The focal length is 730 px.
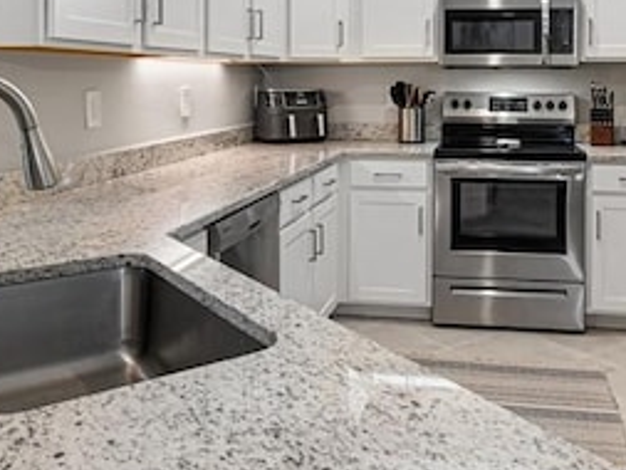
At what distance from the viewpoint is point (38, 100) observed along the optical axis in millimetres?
2369

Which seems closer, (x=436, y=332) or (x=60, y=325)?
(x=60, y=325)

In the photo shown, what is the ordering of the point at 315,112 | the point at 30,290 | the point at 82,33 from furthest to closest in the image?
the point at 315,112 → the point at 82,33 → the point at 30,290

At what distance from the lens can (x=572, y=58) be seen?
11.8ft

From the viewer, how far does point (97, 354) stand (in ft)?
5.19

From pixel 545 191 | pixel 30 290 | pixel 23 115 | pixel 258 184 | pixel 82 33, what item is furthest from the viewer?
pixel 545 191

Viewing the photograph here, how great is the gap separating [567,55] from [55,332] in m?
2.98

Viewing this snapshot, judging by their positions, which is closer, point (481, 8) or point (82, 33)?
point (82, 33)

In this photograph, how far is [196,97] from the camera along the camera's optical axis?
3531mm

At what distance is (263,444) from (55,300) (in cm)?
91

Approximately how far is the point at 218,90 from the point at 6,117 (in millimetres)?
1727

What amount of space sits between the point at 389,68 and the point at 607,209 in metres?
1.57

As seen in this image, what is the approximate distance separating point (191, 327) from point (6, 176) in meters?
1.09

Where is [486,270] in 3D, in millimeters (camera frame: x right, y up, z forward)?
(875, -166, 3633)

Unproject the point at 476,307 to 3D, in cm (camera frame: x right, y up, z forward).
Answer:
(83, -35, 368)

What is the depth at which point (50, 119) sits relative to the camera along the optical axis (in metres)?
2.44

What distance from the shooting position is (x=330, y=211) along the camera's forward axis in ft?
11.7

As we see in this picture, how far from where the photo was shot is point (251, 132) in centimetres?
421

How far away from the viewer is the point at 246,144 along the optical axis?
408 centimetres

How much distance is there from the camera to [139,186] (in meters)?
2.67

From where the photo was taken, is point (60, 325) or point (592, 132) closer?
point (60, 325)

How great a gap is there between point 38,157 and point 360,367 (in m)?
0.55

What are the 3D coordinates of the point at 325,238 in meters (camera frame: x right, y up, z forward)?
(0.07, 0.00, 3.50)
